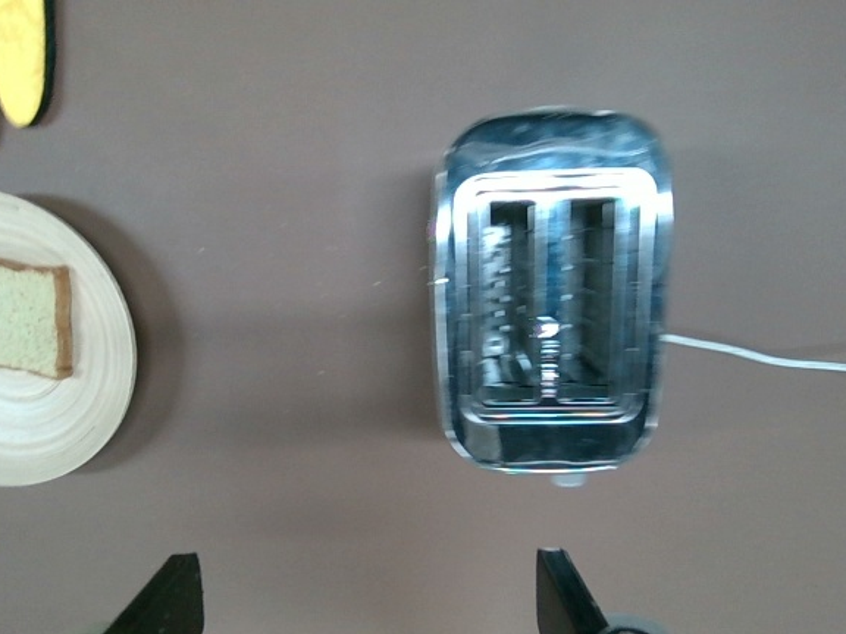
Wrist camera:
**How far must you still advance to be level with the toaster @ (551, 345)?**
approx. 9.1 in

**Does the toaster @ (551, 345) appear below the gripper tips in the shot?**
no

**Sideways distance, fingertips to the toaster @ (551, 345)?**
right 4.4 in

